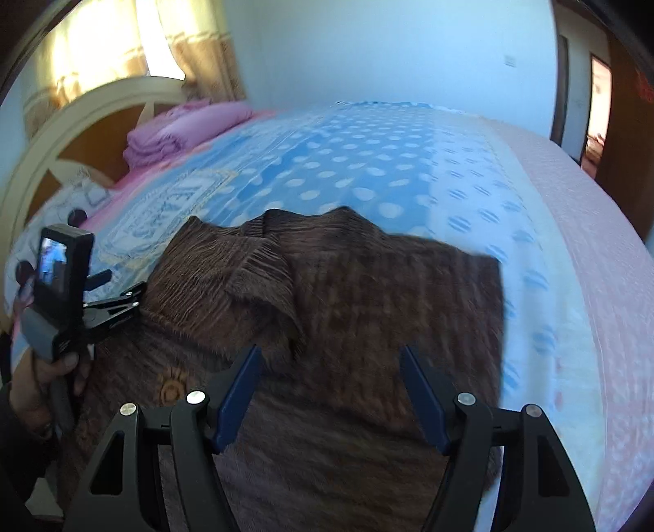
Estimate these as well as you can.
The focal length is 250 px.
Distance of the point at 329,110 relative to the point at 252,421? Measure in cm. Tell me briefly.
About 109.9cm.
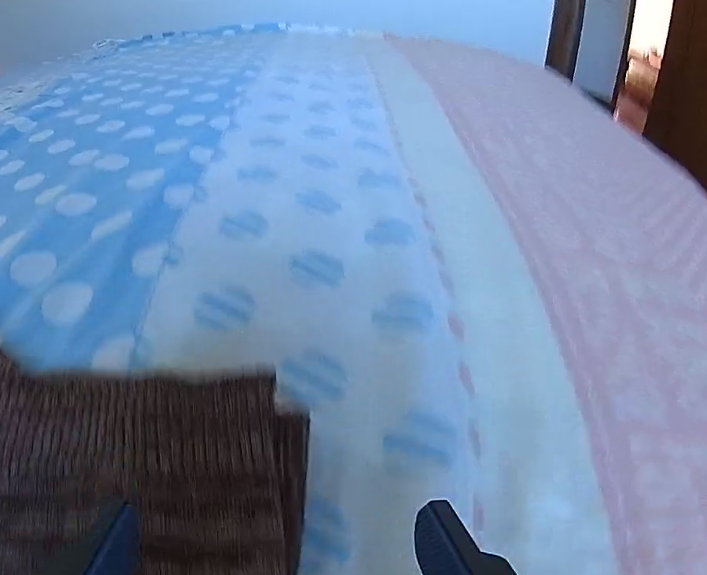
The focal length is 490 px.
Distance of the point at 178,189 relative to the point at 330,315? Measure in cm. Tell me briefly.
About 17.0cm.
